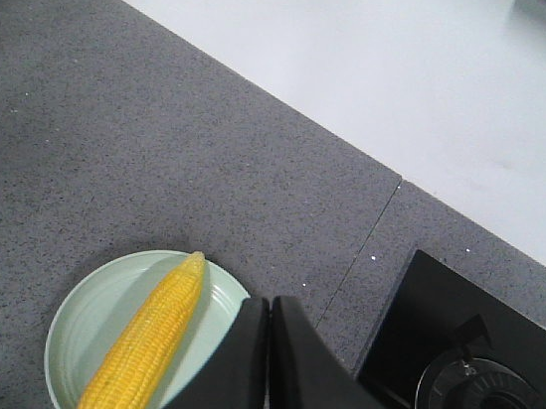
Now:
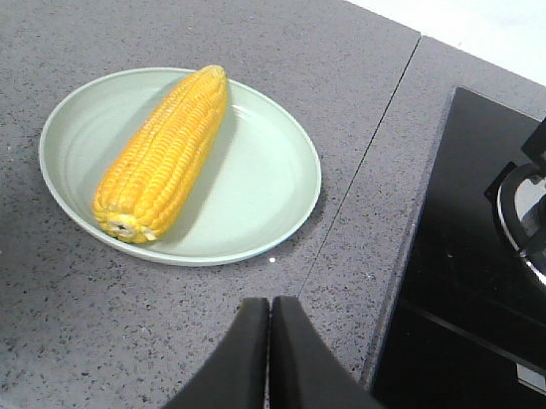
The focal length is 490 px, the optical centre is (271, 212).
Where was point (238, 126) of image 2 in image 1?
[210, 304]
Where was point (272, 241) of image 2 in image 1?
out of view
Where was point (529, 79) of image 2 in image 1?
[492, 235]
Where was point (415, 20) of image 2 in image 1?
[400, 163]
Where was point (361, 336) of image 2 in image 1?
out of view
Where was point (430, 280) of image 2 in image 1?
out of view
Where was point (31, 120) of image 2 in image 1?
[45, 295]
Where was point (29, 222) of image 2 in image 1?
[31, 406]
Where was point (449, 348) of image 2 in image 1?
out of view
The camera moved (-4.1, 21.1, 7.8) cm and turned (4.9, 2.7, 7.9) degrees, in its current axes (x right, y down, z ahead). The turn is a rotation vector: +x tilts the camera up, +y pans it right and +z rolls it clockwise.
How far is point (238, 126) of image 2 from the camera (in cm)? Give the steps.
In image 1: (210, 304)
Lens distortion: small
With the camera's turn undone = (210, 304) rotated by (-4.9, -2.7, -7.9) degrees = (202, 358)
Parallax in y = 358 - 126 = 232 px
Pixels from centre = 358 - 212 = 146 px
Depth = (focal length · move down - pixels from centre · move ahead) / parallax = (490 · 21.1 - 146 · 7.8) / 232 = (10339 - 1138.8) / 232 = 9200.2 / 232 = 39.7 cm
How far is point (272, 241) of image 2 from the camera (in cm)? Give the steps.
In image 1: out of view, so can't triangulate
Depth ≈ 32.0 cm
